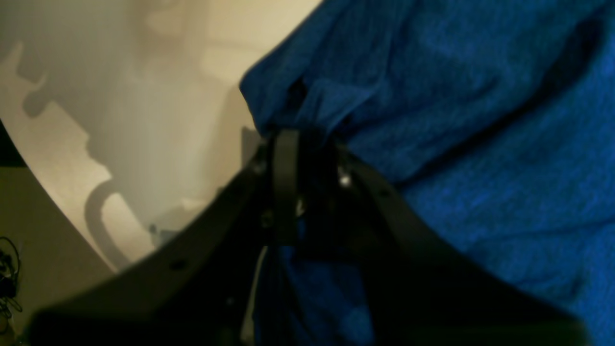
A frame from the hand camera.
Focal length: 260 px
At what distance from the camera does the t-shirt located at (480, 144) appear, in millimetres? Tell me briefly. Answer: The estimated depth of the t-shirt located at (480, 144) from the camera is 115 millimetres.
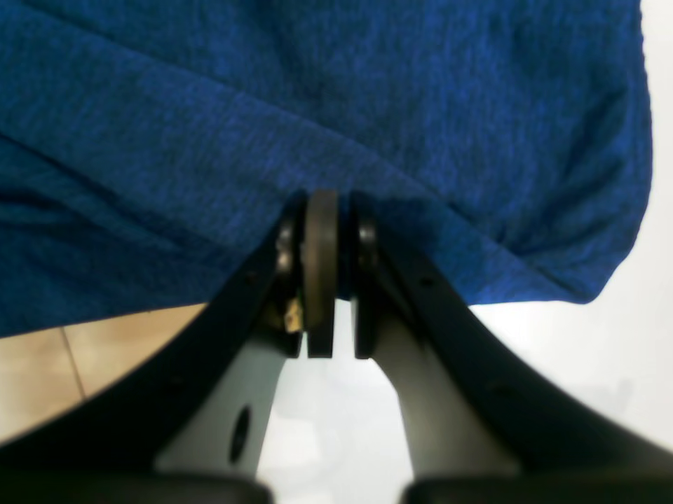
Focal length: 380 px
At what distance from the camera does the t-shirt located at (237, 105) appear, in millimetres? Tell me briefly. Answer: The estimated depth of the t-shirt located at (237, 105) from the camera is 120 millimetres.
